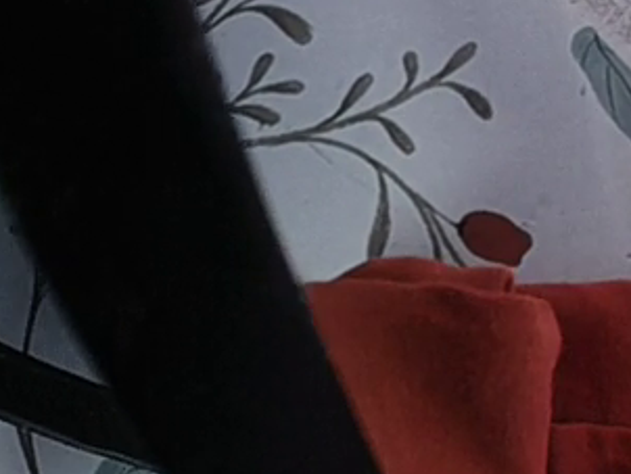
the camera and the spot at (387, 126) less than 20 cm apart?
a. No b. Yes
b. Yes
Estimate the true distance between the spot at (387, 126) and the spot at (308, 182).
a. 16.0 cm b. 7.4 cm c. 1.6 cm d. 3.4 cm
c. 1.6 cm
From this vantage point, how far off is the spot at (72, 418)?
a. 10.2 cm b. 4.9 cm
a. 10.2 cm
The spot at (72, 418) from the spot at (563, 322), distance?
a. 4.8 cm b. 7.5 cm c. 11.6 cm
b. 7.5 cm
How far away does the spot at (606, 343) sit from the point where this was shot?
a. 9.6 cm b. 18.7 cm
a. 9.6 cm
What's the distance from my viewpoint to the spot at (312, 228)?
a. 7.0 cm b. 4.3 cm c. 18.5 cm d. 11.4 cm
d. 11.4 cm
